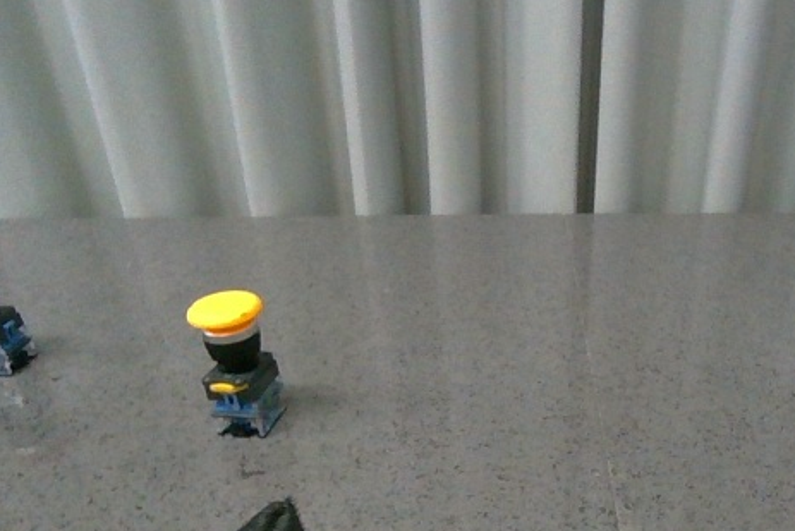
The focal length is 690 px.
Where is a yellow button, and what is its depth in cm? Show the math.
Pixel: (222, 313)
Opposite edges: (188, 312), (260, 312)
Apparent size = 260 - 188 = 72 px
Actual size ≈ 3.6 cm
Depth = focal length × actual size / apparent size = 690 × 3.6 / 72 = 34.5 cm
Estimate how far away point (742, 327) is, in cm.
49.5
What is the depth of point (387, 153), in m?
0.723
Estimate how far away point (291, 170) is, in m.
0.741
